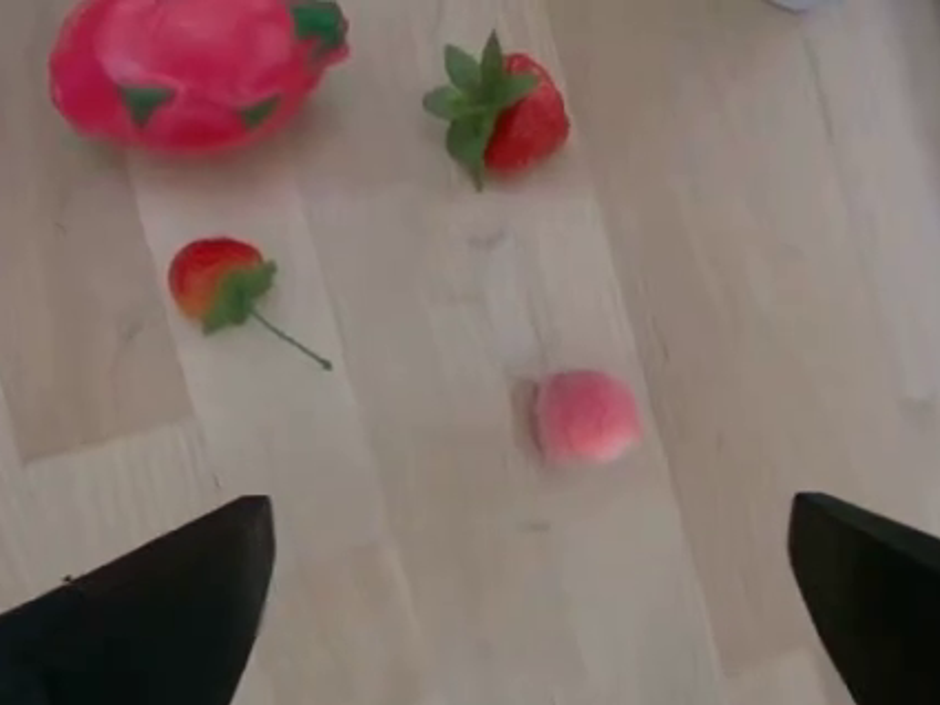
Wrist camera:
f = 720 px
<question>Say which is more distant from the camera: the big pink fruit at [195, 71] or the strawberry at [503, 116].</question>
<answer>The strawberry</answer>
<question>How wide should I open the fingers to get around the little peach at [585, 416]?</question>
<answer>3.2 centimetres</answer>
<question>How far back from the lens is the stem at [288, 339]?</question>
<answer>20.0 centimetres</answer>
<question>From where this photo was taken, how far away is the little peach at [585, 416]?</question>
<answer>21.2 centimetres</answer>
